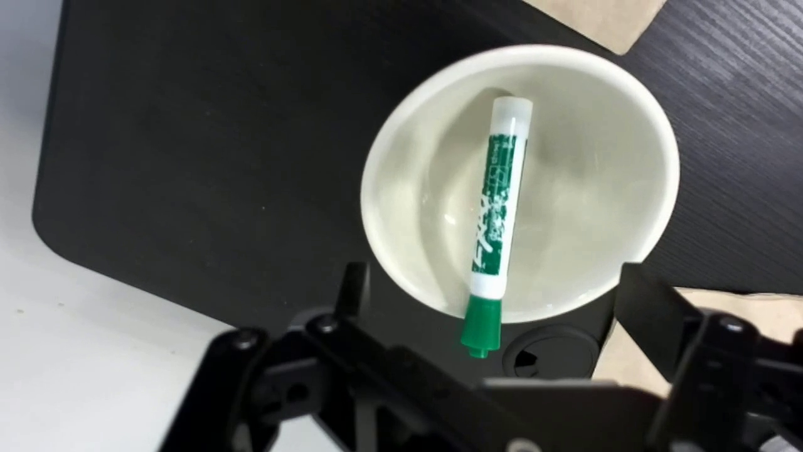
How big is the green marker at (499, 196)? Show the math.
Physical size ≈ 12.3 cm
Endpoints: (478, 357), (513, 97)
Size in pixels = √((513 - 478)² + (357 - 97)²) = 262 px
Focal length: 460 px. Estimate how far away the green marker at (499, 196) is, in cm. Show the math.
Depth = focal length × physical size / size in pixels = 460 × 12.3 / 262 = 21.6 cm
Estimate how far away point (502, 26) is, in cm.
21.2
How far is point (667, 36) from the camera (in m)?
0.21
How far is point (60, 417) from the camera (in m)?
0.44
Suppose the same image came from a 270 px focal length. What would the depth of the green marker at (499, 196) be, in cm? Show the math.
Depth = focal length × physical size / size in pixels = 270 × 12.3 / 262 = 12.7 cm
